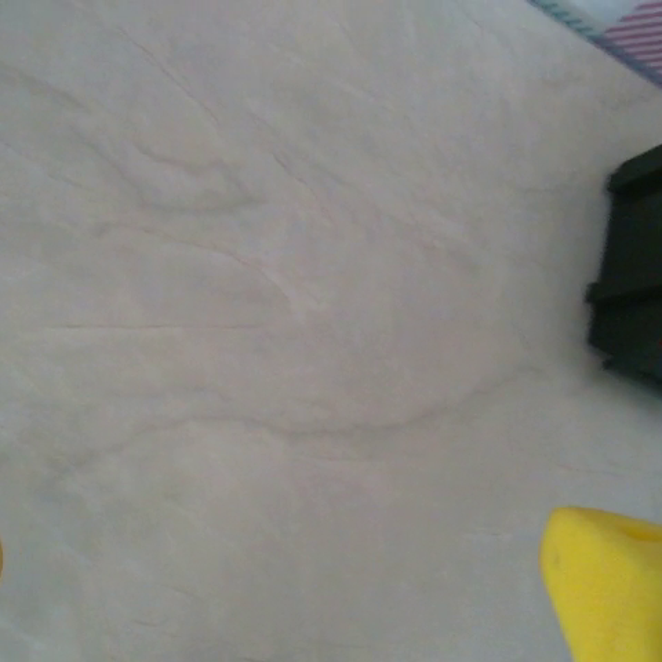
Operator: The black bin seen at (659, 297), left or right of the fingertips, and how much?
Robot: Right by 23.2 cm.
Operator: Please estimate how far the black bin seen at (659, 297) lies ahead of the gripper tips along its pointing axis.
Robot: 22.4 cm.
